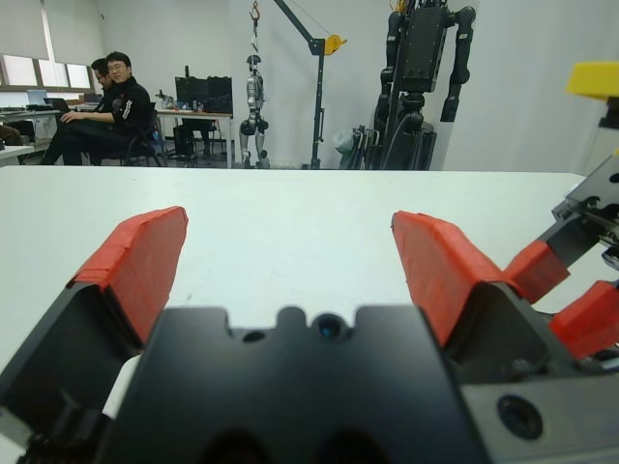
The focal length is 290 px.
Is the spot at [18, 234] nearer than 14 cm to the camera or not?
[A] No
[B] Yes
A
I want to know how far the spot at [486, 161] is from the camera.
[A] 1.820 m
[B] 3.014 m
A
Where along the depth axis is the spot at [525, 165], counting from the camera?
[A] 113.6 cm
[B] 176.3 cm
B
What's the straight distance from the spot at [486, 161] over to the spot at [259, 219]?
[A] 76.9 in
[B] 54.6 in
A
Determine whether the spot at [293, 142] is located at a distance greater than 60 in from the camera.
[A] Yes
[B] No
A
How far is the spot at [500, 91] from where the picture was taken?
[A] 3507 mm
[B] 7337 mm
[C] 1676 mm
C
